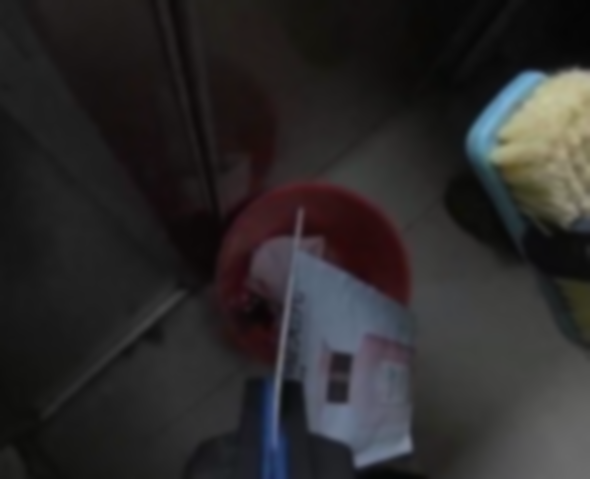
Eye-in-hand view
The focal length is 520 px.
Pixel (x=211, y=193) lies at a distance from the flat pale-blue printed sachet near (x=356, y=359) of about 29.7 cm.
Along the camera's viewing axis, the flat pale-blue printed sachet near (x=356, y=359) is 14.7 cm out.
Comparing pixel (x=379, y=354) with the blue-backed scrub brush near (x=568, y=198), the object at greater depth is pixel (x=379, y=354).
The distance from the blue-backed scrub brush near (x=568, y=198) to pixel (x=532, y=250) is 1.7 cm.
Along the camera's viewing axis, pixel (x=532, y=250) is 11.4 cm out.
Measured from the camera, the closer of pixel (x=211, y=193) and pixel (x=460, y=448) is pixel (x=211, y=193).
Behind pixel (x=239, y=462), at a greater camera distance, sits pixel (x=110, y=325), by 44.3 cm.
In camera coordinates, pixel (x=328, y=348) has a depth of 13.6 cm.
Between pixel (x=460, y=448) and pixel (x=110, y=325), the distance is 47.8 cm.
